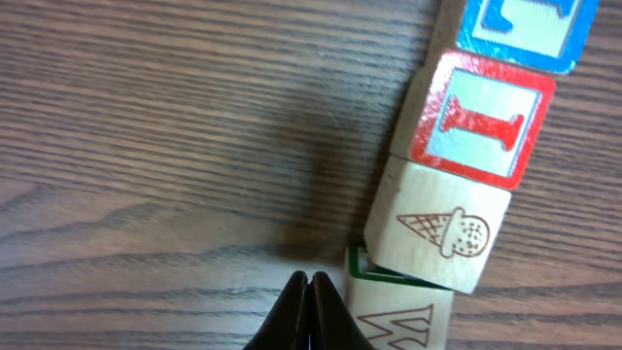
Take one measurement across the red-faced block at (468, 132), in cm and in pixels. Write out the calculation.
True span ≈ 3.0 cm
Edges: (456, 173), (490, 59)
Apparent span = √((490 − 456)² + (173 − 59)²) = 119 px
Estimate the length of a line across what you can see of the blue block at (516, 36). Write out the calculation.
True span ≈ 3.0 cm
Edges: (458, 36), (586, 36)
Apparent span = 586 − 458 = 128 px
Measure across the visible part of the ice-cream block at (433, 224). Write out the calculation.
True span ≈ 2.9 cm
Edges: (417, 277), (450, 174)
Apparent span = √((450 − 417)² + (277 − 174)²) = 108 px
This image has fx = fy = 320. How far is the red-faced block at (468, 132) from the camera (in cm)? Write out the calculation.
Depth = focal length × true span ÷ apparent span = 320 × 3.0 ÷ 119 = 8.1 cm
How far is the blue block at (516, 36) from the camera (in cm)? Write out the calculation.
Depth = focal length × true span ÷ apparent span = 320 × 3.0 ÷ 128 = 7.5 cm
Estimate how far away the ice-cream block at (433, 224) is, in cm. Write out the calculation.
Depth = focal length × true span ÷ apparent span = 320 × 2.9 ÷ 108 = 8.6 cm
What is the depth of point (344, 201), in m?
0.116
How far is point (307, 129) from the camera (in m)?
0.114
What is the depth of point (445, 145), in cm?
8.2
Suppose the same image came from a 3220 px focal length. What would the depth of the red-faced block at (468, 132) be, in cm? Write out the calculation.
Depth = focal length × true span ÷ apparent span = 3220 × 3.0 ÷ 119 = 81.2 cm
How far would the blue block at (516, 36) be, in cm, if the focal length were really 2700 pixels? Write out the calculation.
Depth = focal length × true span ÷ apparent span = 2700 × 3.0 ÷ 128 = 63.3 cm
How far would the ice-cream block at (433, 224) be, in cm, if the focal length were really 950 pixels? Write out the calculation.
Depth = focal length × true span ÷ apparent span = 950 × 2.9 ÷ 108 = 25.5 cm
